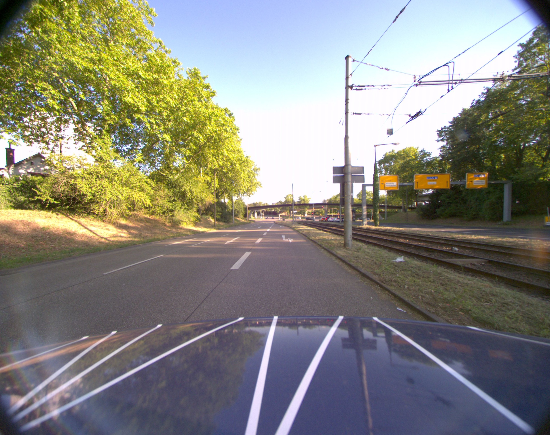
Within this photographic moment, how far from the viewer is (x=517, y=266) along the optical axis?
6165 mm

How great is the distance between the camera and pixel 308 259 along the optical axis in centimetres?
745

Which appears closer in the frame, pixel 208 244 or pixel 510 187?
pixel 208 244

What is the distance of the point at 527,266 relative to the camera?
20.7 feet

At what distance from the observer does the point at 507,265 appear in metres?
6.37

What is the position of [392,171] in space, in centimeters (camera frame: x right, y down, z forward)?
(3323, -1362, 5516)

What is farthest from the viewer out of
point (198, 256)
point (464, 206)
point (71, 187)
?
point (464, 206)

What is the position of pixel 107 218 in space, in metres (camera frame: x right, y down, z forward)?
(-12.61, -0.13, 14.46)

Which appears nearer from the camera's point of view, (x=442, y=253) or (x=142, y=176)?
(x=442, y=253)

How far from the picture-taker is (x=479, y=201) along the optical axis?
31.0 m

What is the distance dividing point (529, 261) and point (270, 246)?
997cm

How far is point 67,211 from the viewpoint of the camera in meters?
17.6

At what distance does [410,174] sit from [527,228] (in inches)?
798

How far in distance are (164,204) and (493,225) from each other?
43.6 meters

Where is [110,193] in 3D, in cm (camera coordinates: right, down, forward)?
(-1174, -187, 1365)

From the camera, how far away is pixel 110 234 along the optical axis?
14.2m

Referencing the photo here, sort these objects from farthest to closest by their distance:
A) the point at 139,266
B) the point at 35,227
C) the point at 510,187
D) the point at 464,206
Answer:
the point at 464,206, the point at 510,187, the point at 35,227, the point at 139,266

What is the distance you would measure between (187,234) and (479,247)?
71.3ft

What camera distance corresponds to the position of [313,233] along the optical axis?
1648 cm

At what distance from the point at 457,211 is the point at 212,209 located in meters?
45.4

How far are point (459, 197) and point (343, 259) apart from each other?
47851 mm

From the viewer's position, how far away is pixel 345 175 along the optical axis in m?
8.12

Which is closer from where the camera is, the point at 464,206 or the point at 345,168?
the point at 345,168
